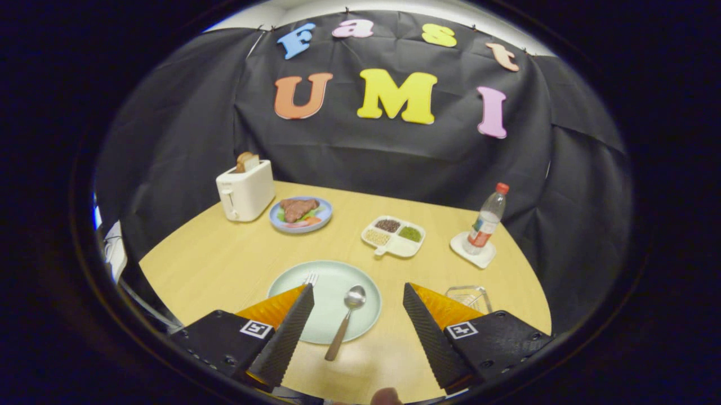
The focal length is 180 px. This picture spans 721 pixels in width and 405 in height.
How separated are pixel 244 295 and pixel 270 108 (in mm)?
958

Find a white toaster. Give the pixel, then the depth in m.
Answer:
[245,191], 0.413 m

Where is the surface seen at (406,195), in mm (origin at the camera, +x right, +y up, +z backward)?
(198, 58, -857)

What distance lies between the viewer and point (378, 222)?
0.544 meters

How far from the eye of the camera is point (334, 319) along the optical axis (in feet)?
0.800

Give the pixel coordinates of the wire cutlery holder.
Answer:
(468, 297)

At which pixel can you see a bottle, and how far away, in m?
(486, 221), 0.377 m

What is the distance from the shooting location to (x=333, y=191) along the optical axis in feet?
2.533

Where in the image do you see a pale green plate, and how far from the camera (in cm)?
(332, 275), 33.9 cm

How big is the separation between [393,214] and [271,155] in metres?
0.727

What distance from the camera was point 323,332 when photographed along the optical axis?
0.704ft

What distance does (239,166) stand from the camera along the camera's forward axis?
1.405 feet

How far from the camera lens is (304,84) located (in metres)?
0.670

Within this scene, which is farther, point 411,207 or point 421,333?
point 411,207

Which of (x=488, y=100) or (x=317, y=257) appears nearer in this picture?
(x=317, y=257)

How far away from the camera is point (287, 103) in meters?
0.715

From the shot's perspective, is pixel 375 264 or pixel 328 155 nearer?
pixel 375 264

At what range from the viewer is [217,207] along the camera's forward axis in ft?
1.680

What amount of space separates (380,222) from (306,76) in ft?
2.937

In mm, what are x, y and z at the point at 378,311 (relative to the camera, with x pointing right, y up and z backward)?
(21, -198, -247)

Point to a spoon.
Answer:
(347, 316)

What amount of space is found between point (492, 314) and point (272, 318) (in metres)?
0.127
